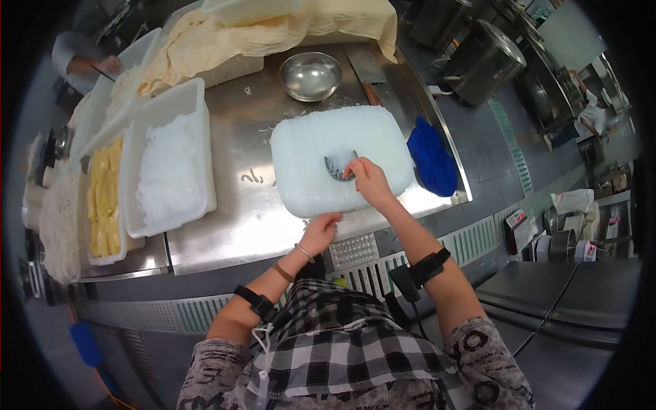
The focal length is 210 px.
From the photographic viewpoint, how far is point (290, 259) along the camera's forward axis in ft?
1.292

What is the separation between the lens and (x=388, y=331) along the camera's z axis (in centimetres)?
24.3

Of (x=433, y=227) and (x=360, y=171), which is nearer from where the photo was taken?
(x=360, y=171)

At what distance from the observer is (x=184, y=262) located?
0.465m

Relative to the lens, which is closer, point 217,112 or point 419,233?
point 419,233

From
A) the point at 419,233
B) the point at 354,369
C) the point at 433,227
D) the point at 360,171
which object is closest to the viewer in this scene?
the point at 354,369

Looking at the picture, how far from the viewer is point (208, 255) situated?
0.473m

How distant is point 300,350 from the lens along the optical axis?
0.207m

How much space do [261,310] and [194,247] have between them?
29.1cm

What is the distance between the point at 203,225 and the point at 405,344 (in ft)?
1.705

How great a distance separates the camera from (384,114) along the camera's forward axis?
19.74 inches

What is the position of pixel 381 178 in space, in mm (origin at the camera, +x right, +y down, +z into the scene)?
(97, -49, 370)

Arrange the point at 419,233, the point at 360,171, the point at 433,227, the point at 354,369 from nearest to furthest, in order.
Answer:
the point at 354,369, the point at 419,233, the point at 360,171, the point at 433,227

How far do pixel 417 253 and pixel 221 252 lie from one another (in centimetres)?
44.9

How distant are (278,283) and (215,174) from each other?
0.348 metres

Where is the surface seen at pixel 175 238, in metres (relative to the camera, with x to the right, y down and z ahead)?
(-0.426, 0.090, 0.468)

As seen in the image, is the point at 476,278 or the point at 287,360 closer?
the point at 287,360

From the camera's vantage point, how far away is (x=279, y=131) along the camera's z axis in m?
0.485

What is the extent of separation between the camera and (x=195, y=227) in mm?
480

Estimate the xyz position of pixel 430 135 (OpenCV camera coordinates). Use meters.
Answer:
(0.317, -0.215, 0.567)

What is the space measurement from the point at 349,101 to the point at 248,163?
344mm

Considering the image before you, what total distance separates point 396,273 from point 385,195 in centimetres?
13.4

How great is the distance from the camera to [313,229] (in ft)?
1.422
